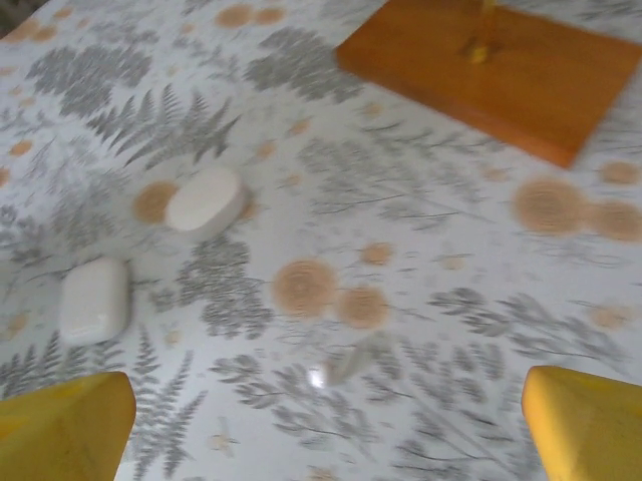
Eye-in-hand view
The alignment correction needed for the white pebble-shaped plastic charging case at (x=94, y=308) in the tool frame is 15.6 centimeters to the left and 8.2 centimeters down.
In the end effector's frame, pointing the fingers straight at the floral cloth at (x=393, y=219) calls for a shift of 4.9 centimeters to the right and 3.2 centimeters down.
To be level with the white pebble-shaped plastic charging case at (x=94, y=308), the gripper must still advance 15.1 centimeters.
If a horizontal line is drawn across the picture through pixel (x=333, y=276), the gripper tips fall below it.
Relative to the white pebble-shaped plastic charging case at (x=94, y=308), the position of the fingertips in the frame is lower.
